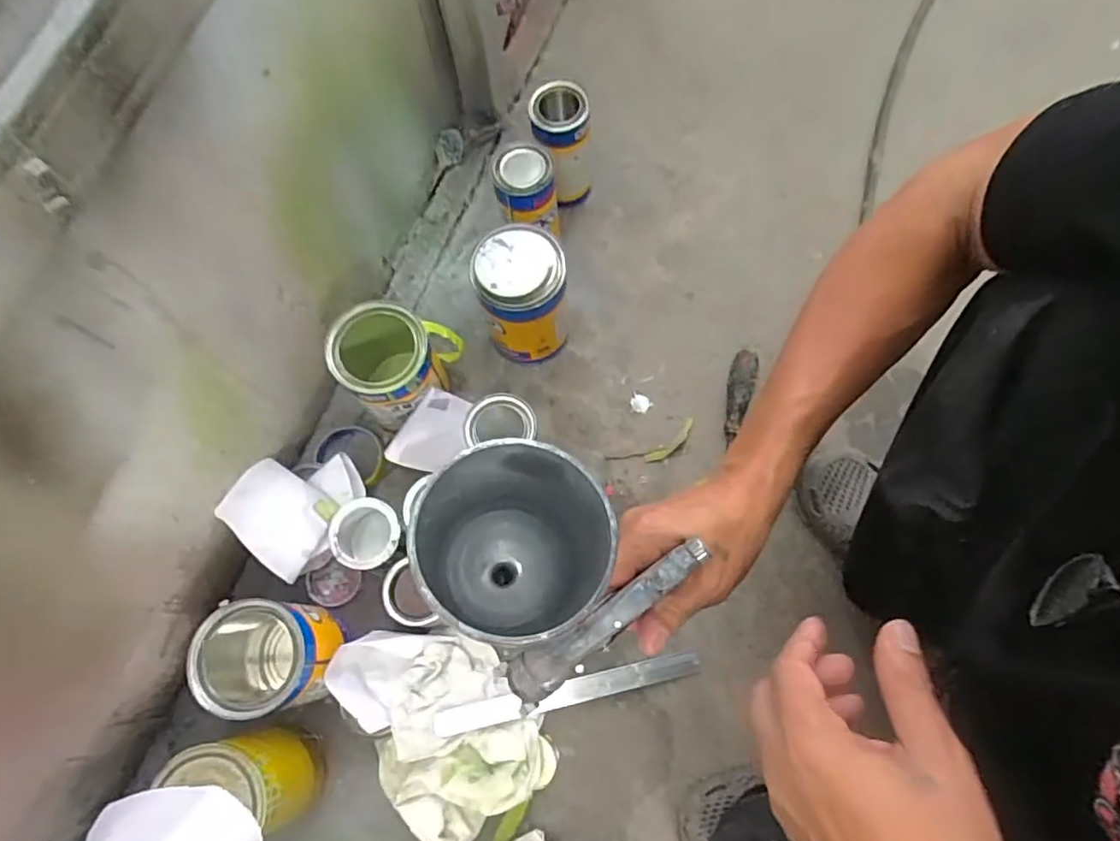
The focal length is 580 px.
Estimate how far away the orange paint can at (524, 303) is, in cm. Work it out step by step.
Edges: (518, 224), (518, 363)
Physical size ≈ 16.7 cm
Apparent size = 363 - 224 = 139 px
Distance = focal length · physical size / apparent size = 580 · 16.7 / 139 = 69.7 cm
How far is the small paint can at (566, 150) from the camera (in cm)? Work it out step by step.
Edges: (554, 80), (570, 206)
Physical size ≈ 16.5 cm
Apparent size = √((570 - 554)² + (206 - 80)²) = 127 px
Distance = focal length · physical size / apparent size = 580 · 16.5 / 127 = 75.4 cm
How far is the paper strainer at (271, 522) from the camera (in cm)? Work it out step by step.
Edges: (240, 476), (322, 559)
Physical size ≈ 12.7 cm
Apparent size = √((322 - 240)² + (559 - 476)²) = 117 px
Distance = focal length · physical size / apparent size = 580 · 12.7 / 117 = 63.0 cm
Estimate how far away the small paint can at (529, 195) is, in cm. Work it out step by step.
Edges: (498, 152), (558, 235)
Physical size ≈ 13.0 cm
Apparent size = √((558 - 498)² + (235 - 152)²) = 102 px
Distance = focal length · physical size / apparent size = 580 · 13.0 / 102 = 73.9 cm
